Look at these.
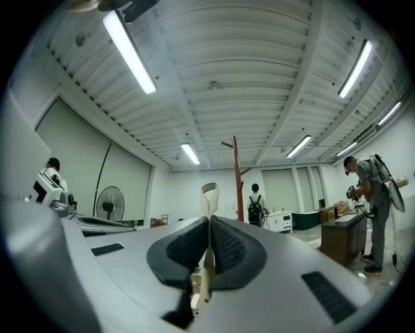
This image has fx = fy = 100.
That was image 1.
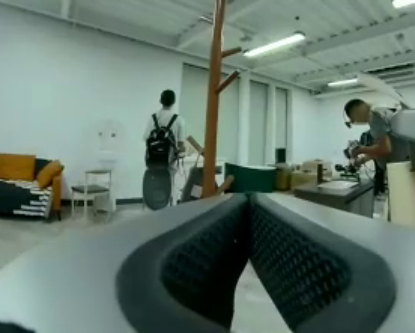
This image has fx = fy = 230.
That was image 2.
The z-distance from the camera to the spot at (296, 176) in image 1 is 4.34 m.
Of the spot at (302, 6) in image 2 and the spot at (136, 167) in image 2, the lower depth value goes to the spot at (302, 6) in image 2.
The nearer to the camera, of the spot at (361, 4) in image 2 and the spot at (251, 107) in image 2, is the spot at (361, 4) in image 2.
